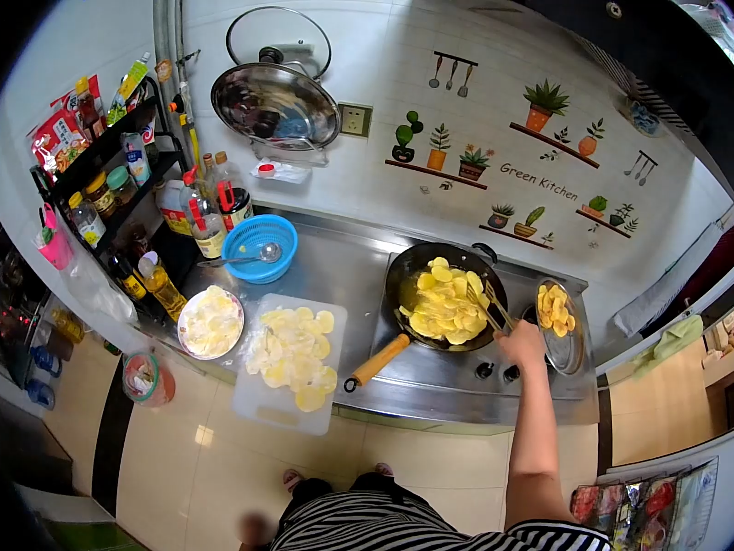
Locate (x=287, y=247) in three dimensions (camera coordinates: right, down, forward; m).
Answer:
(-0.229, -0.080, 0.788)

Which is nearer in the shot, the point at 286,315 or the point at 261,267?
the point at 286,315

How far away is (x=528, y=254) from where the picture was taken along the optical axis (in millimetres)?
841

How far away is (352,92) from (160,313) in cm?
76.3

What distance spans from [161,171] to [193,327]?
0.458 m

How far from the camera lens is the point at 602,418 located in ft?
3.951

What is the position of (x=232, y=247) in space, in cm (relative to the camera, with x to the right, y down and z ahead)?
(-39.0, -8.1, 75.2)

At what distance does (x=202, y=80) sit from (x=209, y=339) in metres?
0.767

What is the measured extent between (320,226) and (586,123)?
86.3cm

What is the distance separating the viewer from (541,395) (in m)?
0.356

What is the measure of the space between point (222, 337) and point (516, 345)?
653mm

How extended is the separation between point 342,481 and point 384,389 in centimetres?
86.7

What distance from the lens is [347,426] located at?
1295 mm

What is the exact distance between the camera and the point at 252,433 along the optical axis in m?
1.128

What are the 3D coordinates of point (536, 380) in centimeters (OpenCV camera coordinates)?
(26.9, 17.1, 37.1)

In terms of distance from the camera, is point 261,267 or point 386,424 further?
point 386,424

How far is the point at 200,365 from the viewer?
1.186 metres

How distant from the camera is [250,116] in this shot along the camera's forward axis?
53.6 centimetres

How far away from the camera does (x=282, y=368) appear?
0.624 metres

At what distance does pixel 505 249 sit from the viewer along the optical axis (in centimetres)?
84.6

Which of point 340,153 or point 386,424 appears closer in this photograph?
point 340,153
